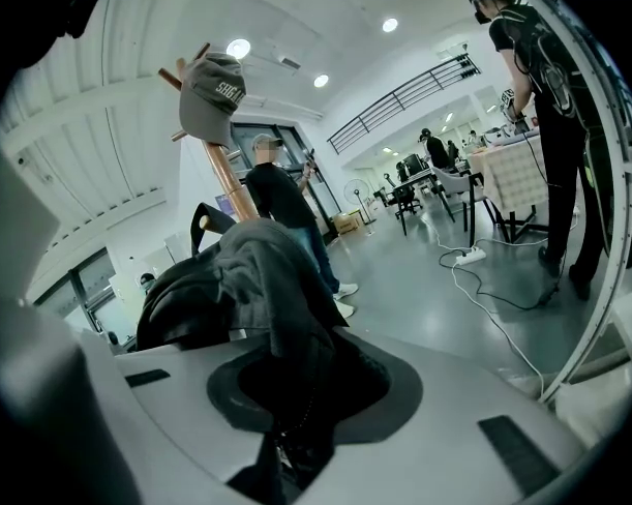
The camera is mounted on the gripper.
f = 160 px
- For my depth test, please say which of point (429, 280) and point (319, 356) is the farther object. Tell me briefly.
- It would be point (429, 280).
- For my depth test, please say which of point (192, 162) and point (328, 124) is the farther object. Tell me briefly.
- It would be point (328, 124).
- For my depth test, please say which of point (435, 246) and point (217, 137) is the farther object. Tell me briefly.
- It would be point (435, 246).
- Judging from the image, how far is point (328, 124) from point (217, 137)? Answer in feet. Tell me briefly.
- approx 21.8 ft
- Distance of point (423, 208) from camera < 20 ft?
- yes
